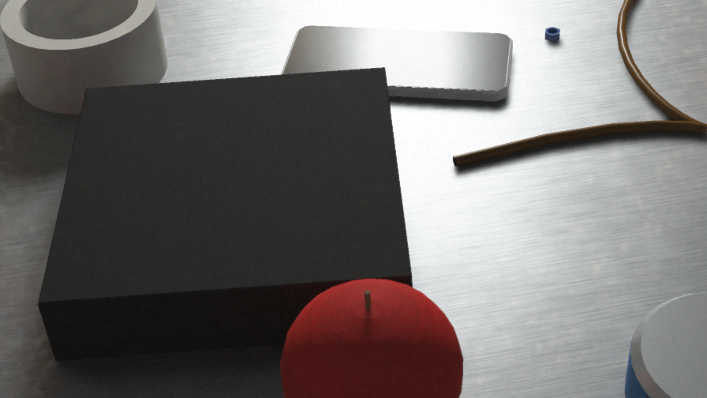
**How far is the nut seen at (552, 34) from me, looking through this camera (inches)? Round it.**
30

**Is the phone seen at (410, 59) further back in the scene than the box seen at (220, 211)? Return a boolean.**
true

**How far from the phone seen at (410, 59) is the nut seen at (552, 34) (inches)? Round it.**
4

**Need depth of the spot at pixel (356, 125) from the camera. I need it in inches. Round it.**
25

